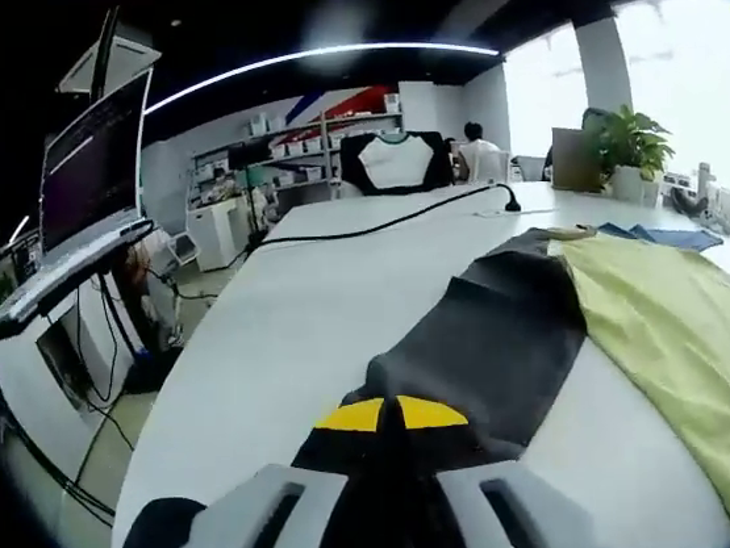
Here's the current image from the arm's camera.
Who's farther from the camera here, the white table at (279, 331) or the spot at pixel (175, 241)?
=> The spot at pixel (175, 241) is the more distant one.
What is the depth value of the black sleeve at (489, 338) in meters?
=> It's about 0.169 m away.
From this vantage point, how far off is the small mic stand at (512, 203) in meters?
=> Roughly 0.515 m.
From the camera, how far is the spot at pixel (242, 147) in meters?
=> Somewhere near 3.230 m.
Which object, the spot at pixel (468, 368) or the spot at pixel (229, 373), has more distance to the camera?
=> It's the spot at pixel (229, 373).
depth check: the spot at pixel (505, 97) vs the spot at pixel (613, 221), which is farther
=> The farther one is the spot at pixel (505, 97).
